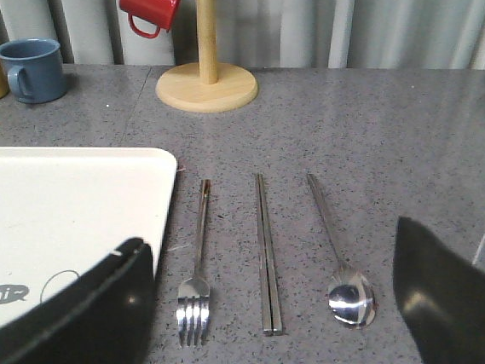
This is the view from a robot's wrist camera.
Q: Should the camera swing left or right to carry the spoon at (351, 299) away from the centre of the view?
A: Left.
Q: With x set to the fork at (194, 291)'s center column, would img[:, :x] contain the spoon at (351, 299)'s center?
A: No.
